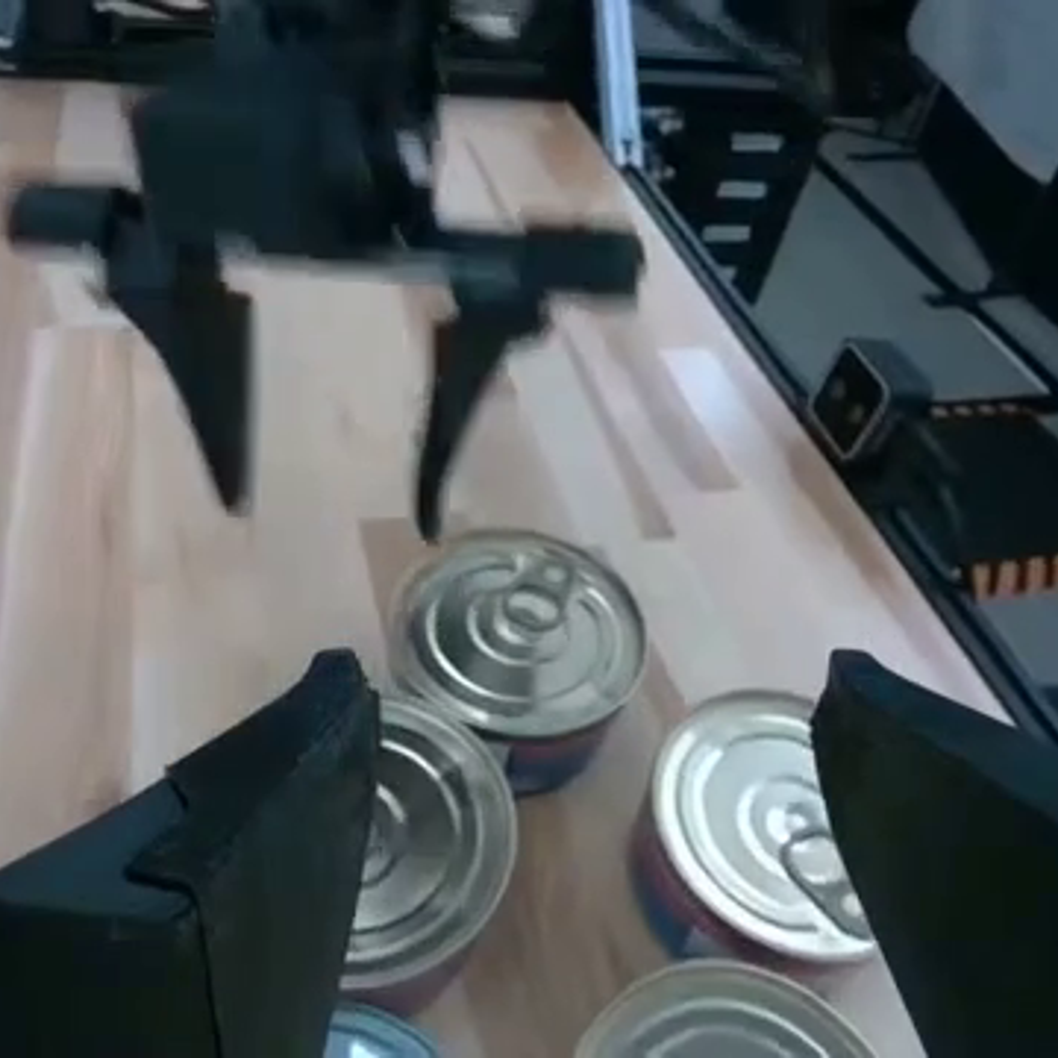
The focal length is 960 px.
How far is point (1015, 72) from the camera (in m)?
2.471
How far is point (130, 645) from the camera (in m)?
0.333
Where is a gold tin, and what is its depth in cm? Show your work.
Pixel: (515, 633)
Edge pixels: (427, 561), (609, 719)
Size in the image = sqrt((609 - 427)**2 + (719 - 561)**2) = 241 px
Real size ~ 8.1 cm
Depth = focal length * real size / size in the image = 960 * 8.1 / 241 = 32.3 cm
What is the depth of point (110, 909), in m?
0.053
